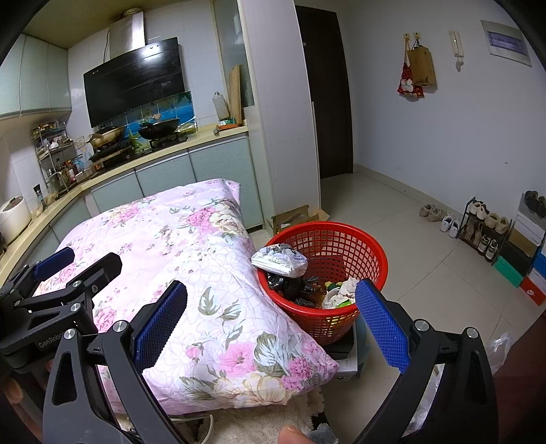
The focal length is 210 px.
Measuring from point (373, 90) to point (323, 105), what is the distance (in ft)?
1.887

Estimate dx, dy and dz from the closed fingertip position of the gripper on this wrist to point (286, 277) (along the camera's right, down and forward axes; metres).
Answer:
(0.020, 0.036, 0.153)

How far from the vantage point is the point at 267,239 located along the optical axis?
148.1 centimetres

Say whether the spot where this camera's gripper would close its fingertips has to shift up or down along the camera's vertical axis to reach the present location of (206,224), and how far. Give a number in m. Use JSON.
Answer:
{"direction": "up", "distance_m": 0.037}

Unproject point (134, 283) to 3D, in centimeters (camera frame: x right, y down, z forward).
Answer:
(-23.7, 10.2, 29.7)

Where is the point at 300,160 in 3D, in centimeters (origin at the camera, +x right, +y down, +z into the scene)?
(16.8, -36.5, 114.5)

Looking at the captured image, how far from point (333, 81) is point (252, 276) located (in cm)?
228.9

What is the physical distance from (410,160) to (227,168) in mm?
1638

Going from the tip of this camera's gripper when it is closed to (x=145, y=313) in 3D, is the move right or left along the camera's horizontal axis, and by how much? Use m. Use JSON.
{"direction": "left", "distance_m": 0.056}

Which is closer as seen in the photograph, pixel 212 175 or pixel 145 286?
pixel 145 286

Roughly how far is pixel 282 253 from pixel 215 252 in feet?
0.383

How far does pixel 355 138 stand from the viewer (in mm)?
2186

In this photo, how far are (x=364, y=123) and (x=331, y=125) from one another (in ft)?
1.229

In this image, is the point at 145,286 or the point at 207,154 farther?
the point at 207,154

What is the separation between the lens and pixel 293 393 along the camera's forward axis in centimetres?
15.5

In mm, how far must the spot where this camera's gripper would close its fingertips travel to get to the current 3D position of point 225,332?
133

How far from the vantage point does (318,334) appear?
1.003 ft

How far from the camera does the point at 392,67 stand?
4.075 ft

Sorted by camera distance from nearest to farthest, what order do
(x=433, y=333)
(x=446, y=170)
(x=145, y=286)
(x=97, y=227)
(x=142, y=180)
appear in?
(x=433, y=333), (x=145, y=286), (x=97, y=227), (x=142, y=180), (x=446, y=170)

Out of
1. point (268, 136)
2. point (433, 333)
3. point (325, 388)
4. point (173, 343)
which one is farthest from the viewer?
point (268, 136)

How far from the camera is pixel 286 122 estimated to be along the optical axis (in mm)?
1011

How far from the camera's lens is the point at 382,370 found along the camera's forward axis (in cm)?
60.6

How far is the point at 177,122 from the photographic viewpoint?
1246 millimetres

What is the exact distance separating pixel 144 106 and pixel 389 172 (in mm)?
2405

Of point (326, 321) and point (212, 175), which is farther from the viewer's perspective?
point (212, 175)

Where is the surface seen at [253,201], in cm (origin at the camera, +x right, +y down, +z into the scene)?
(-12.2, -16.3, 146.9)

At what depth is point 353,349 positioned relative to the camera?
0.421 meters
